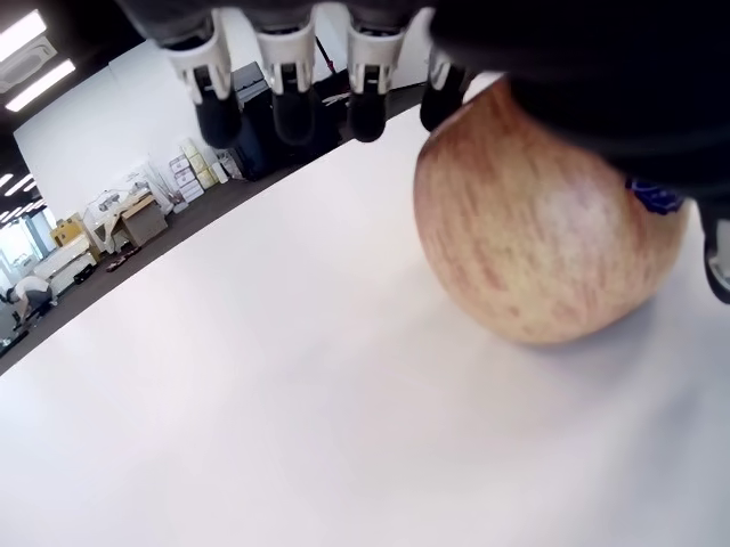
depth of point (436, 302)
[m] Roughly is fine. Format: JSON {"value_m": 0.19}
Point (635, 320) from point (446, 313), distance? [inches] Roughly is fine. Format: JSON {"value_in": 3}
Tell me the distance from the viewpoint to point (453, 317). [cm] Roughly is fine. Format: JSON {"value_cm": 17}
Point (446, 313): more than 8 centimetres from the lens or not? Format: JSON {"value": true}
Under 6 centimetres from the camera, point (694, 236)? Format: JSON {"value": false}
